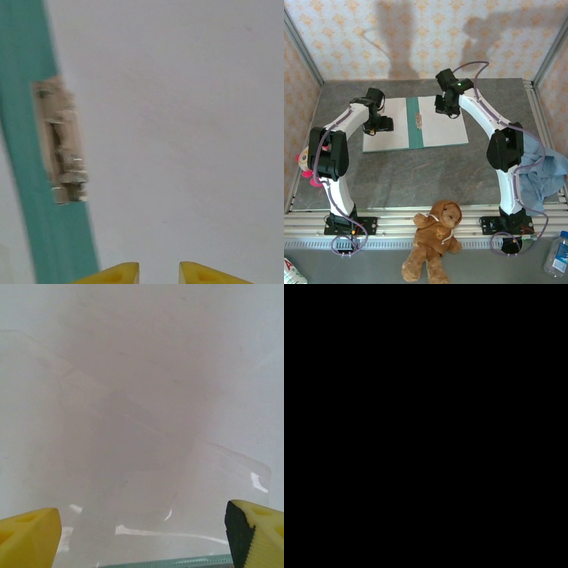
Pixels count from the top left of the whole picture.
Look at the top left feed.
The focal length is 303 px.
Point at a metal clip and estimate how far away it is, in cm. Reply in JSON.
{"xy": [61, 146], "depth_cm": 24.0}
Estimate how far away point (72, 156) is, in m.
0.238
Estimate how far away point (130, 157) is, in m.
0.228
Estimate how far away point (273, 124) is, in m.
0.201
